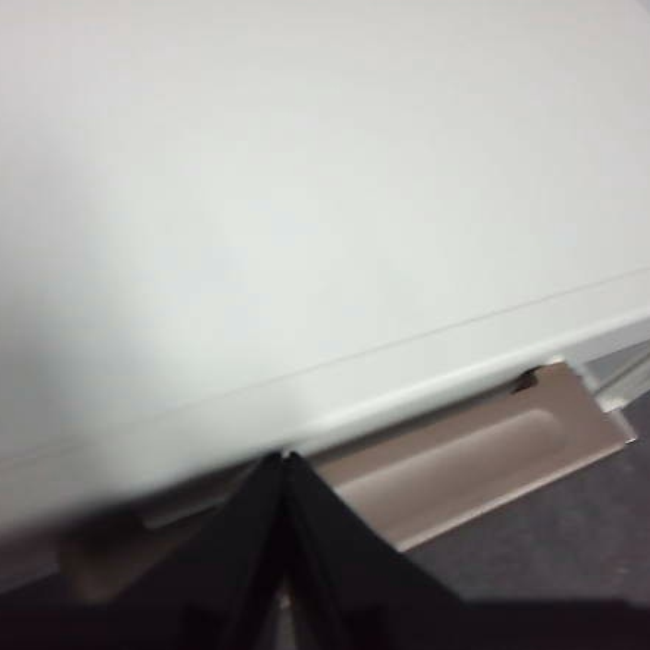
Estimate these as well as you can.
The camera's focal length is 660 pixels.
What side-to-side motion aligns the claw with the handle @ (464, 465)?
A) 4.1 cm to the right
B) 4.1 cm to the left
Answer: A) 4.1 cm to the right
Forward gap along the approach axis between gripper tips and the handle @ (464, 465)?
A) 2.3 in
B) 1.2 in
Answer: B) 1.2 in
